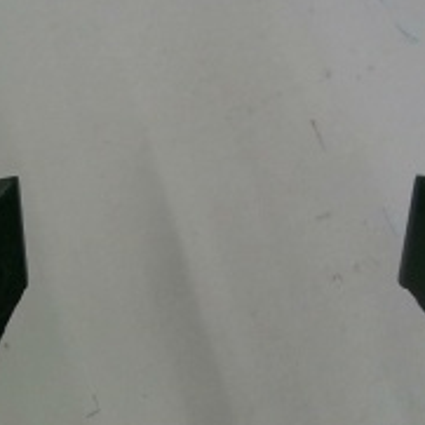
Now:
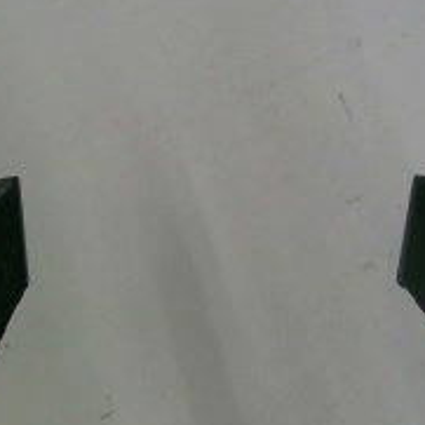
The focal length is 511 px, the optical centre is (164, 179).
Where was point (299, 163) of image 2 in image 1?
[274, 182]
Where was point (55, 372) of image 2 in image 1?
[45, 373]
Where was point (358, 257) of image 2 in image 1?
[327, 268]
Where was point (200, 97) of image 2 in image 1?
[185, 120]
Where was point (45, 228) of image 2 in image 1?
[39, 239]
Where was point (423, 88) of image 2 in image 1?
[387, 115]
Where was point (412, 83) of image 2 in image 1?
[377, 111]
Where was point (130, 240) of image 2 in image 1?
[117, 251]
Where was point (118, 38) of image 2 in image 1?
[110, 65]
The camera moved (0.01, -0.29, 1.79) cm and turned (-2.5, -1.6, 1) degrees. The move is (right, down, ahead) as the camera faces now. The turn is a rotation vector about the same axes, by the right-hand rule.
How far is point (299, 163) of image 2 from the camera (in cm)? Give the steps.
Same point in image 1: (274, 182)
Lens distortion: small
Without the rotation = (274, 182) rotated by (2.5, 1.6, -1) degrees = (289, 158)
Disparity in x = 289 - 299 = -10 px
Pixels from centre = 289 - 164 = 125 px
Depth = (focal length * move right - pixels from centre * move ahead) / disparity = (511 * 0.01 - 125 * 1.79) / (-10) = (5.11 - 223.75) / (-10) = -218.64 / (-10) = 21.9 cm
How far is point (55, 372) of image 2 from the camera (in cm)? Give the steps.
Same point in image 1: (45, 373)
Lens distortion: small
Without the rotation = (45, 373) rotated by (2.5, 1.6, -1) degrees = (65, 349)
Disparity in y = 349 - 372 = -23 px
Pixels from centre = 349 - 179 = 170 px
Depth = (focal length * move down - pixels from centre * move ahead) / disparity = (511 * (-0.29) - 170 * 1.79) / (-23) = (-148.19 - 304.3) / (-23) = -452.49 / (-23) = 19.7 cm
